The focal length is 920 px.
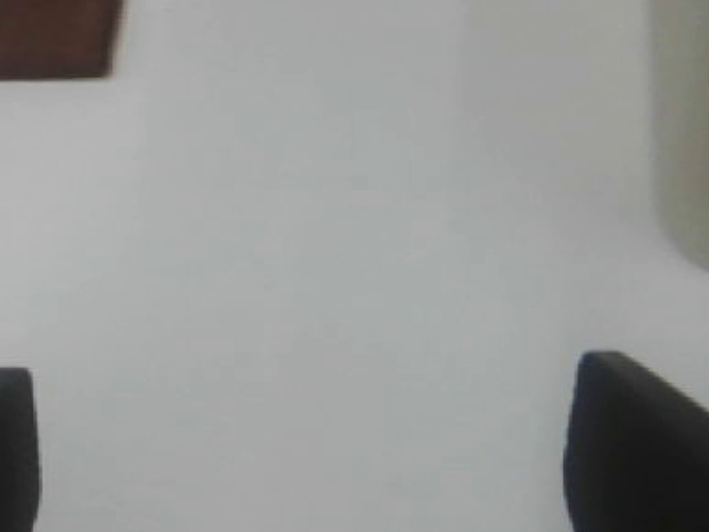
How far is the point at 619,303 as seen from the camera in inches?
16.15

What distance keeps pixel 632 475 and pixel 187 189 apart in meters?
0.371

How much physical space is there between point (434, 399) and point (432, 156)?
0.379 ft

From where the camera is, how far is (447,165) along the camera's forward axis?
0.440 m

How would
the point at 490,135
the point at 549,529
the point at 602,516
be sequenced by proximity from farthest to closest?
the point at 490,135 → the point at 549,529 → the point at 602,516

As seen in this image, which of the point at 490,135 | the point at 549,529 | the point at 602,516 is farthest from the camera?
the point at 490,135

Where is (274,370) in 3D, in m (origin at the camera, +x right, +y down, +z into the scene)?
(-0.036, 0.047, 0.420)

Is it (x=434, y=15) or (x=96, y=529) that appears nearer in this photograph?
(x=96, y=529)

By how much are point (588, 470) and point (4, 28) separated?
461mm

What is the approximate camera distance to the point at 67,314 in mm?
441

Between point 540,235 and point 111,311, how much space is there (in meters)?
0.203

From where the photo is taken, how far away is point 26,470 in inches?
4.53

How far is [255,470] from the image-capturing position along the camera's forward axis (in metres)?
0.408

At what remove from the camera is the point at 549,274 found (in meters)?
0.418

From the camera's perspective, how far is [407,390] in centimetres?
41.0

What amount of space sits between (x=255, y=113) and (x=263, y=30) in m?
0.049

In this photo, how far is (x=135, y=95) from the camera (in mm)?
474

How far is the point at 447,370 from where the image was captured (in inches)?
16.17

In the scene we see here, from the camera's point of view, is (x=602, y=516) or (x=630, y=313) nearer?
(x=602, y=516)

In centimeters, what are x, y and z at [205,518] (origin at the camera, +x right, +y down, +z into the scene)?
(-6.4, 10.8, 40.5)

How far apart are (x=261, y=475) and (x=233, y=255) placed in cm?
10.2

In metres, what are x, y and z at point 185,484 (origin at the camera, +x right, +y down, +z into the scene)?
(-0.074, 0.095, 0.410)
